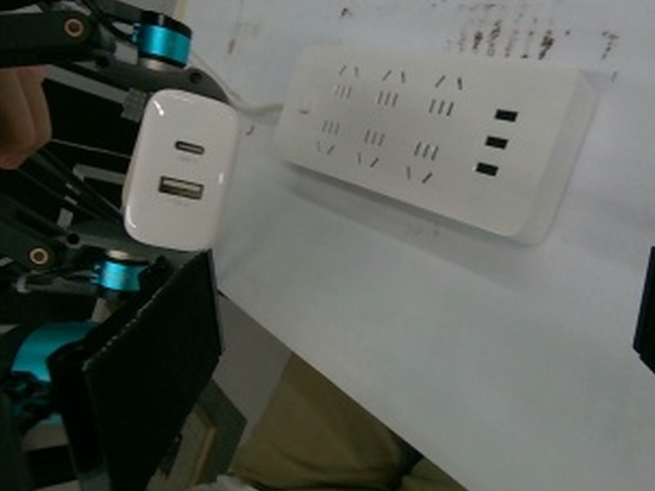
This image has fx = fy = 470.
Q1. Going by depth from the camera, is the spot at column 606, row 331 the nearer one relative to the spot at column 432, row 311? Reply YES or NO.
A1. YES

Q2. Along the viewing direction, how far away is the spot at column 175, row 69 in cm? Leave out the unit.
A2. 15.3

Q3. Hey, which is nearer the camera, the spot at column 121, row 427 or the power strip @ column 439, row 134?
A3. spot at column 121, row 427

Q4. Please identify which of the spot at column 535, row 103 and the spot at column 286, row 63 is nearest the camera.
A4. spot at column 535, row 103

